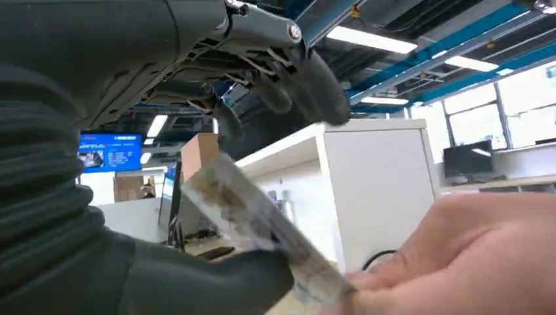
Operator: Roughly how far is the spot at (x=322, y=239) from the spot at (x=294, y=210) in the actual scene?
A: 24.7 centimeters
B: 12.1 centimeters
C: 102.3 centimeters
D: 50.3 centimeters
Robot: B
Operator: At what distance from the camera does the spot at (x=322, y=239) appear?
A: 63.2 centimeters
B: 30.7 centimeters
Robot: A
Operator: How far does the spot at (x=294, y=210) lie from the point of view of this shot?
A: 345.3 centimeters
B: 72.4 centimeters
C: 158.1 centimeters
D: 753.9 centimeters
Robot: B
